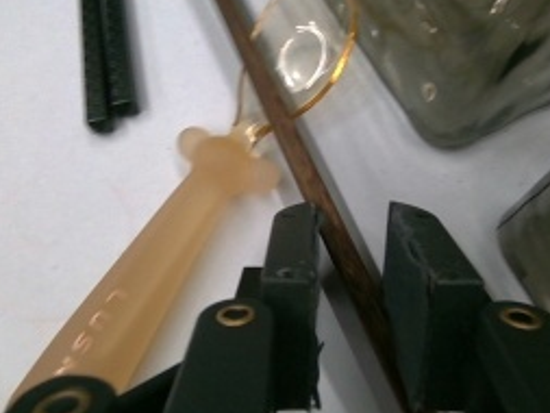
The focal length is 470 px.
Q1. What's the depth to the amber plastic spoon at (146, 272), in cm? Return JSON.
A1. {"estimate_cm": 10.4}

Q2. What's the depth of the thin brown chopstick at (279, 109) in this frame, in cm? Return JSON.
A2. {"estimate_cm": 12.5}

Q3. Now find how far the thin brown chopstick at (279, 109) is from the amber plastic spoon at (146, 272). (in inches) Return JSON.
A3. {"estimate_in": 2.1}

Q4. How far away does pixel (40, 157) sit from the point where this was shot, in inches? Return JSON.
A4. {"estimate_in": 5.2}

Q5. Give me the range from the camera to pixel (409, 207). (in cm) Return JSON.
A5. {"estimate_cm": 9.1}

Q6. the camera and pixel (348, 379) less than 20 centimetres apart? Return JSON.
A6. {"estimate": true}

